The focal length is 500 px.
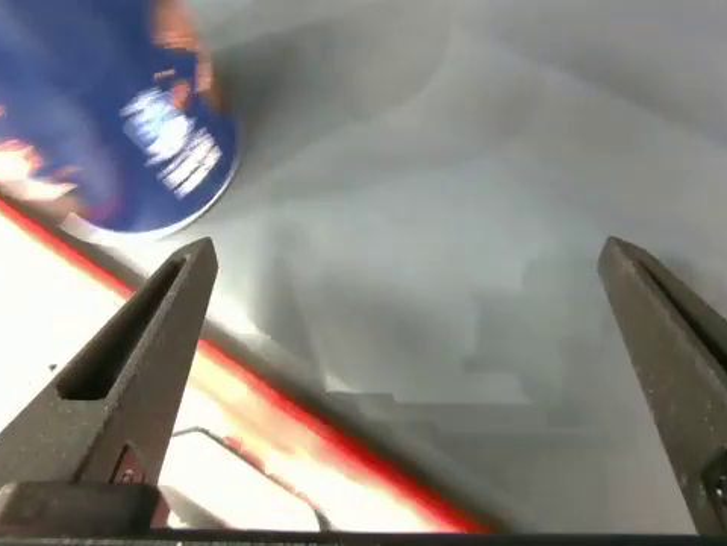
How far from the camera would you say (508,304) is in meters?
0.151

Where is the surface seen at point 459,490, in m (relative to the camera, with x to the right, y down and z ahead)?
(0.027, 0.059, 0.135)

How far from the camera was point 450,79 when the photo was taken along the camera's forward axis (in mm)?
183

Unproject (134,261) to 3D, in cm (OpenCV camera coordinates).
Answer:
(-7.8, -0.4, 17.1)

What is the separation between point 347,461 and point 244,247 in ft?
0.240

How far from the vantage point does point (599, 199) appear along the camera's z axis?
0.162 m

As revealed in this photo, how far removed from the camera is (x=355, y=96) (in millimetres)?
182

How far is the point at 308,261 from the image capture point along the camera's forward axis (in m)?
0.158

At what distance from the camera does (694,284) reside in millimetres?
151

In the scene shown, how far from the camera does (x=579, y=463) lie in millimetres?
134

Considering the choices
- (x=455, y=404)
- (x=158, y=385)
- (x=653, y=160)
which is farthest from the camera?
(x=653, y=160)

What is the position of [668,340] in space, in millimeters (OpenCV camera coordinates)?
(58, 13, 94)

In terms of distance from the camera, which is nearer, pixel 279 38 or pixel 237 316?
pixel 237 316

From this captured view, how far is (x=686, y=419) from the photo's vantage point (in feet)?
0.288

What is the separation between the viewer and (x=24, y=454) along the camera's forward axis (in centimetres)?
6.9

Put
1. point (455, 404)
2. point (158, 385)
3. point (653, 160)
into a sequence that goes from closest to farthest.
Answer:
point (158, 385), point (455, 404), point (653, 160)

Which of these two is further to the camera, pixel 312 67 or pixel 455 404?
pixel 312 67

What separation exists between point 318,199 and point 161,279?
7.1 centimetres

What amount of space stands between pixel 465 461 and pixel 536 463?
1.9cm

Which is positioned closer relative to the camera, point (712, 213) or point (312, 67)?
point (712, 213)

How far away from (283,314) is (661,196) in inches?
5.03

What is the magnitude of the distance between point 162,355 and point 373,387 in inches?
2.55

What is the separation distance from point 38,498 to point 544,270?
13.6 centimetres
